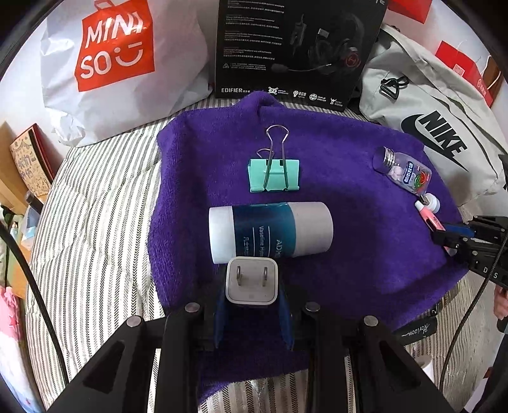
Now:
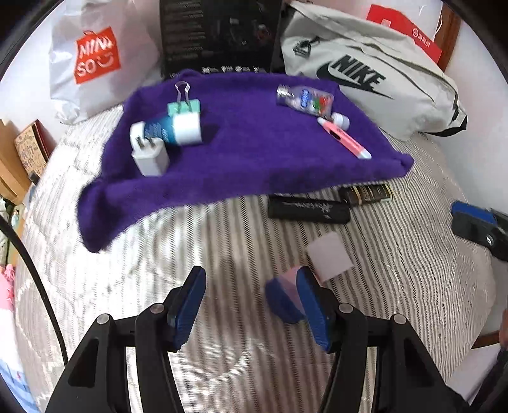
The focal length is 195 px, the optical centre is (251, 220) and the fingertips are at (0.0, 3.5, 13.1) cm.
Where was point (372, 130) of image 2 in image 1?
[454, 213]
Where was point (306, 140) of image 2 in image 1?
[414, 238]
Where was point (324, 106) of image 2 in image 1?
[423, 184]
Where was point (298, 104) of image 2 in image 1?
[398, 177]
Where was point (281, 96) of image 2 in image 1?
[385, 164]
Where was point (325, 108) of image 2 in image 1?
[423, 186]
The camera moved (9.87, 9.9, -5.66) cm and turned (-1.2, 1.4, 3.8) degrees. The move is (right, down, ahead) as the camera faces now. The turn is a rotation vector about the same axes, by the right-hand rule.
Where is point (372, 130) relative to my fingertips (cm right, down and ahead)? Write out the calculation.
Match in image 1: (454, 213)
Lens distortion: too large to triangulate
Estimated depth ≈ 20.9 cm
Right of the camera ≈ 16.7 cm
Down from the camera ≈ -12.4 cm
From the fingertips = (right, down, depth) − fingertips = (16.7, -12.4, 20.9) − (0.0, 3.5, 13.1) = (16.7, -15.9, 7.8) cm
Between the fingers? no
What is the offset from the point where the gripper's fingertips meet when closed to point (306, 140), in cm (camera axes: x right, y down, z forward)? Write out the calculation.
Match in image 1: (414, 238)
Lens distortion: too large to triangulate
Estimated depth ≈ 21.7 cm
Right of the camera ≈ 6.7 cm
Down from the camera ≈ -9.8 cm
From the fingertips = (right, down, depth) − fingertips = (6.7, -9.8, 21.7) − (0.0, 3.5, 13.1) = (6.7, -13.3, 8.6) cm
Between the fingers? no
